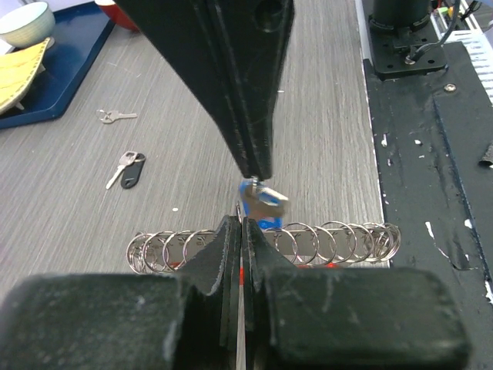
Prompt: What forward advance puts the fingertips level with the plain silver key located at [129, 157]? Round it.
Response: Looks like 0.17 meters.

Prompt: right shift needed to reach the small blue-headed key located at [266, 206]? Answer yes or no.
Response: yes

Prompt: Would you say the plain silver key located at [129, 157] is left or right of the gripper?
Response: Left, I think.

